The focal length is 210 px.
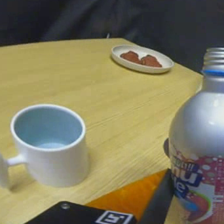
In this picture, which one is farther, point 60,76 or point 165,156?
point 60,76

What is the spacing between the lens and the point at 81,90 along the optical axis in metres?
0.463

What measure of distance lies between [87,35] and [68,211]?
3.492ft

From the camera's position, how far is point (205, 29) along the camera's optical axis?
0.729 m

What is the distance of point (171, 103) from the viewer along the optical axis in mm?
491

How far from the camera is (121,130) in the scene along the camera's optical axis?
368 mm

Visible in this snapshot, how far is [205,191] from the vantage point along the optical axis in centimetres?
10.9

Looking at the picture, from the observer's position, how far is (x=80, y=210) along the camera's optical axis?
0.095 m

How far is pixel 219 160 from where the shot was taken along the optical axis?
96mm

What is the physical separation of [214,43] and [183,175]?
0.778m

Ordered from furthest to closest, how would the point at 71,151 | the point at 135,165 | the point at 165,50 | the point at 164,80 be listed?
1. the point at 165,50
2. the point at 164,80
3. the point at 135,165
4. the point at 71,151

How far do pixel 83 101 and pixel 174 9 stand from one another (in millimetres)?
706

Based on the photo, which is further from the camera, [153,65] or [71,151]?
[153,65]

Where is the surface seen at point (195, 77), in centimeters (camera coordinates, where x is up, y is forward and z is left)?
(14.6, 70.8, -29.8)

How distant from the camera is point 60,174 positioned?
21.2 cm

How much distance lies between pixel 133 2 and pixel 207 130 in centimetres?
109.5

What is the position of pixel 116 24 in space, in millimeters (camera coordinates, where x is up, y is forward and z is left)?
(512, 1034, 14)

